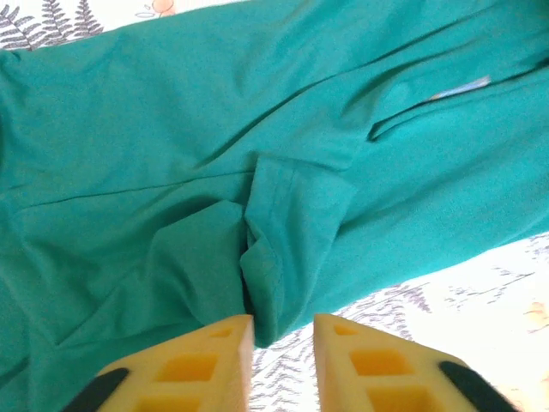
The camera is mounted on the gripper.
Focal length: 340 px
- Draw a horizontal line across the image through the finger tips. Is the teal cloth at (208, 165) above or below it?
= above
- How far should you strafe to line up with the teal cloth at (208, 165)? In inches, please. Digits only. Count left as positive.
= +1.4
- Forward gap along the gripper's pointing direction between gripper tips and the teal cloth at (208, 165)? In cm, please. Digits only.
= 9.2
